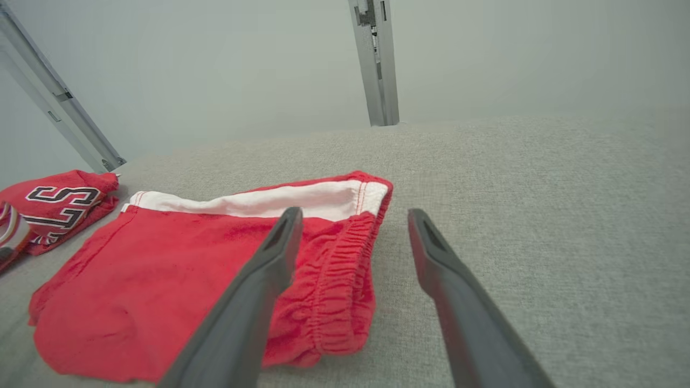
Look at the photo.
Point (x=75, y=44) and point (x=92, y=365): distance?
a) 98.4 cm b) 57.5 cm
a) 98.4 cm
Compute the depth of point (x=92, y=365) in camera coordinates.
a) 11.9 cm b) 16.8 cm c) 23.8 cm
b) 16.8 cm
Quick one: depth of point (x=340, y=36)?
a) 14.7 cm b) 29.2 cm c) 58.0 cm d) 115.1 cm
c) 58.0 cm
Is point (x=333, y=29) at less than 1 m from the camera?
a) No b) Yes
b) Yes
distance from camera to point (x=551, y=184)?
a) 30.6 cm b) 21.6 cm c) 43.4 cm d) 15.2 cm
b) 21.6 cm
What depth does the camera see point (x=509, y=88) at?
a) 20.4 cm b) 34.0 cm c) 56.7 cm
c) 56.7 cm
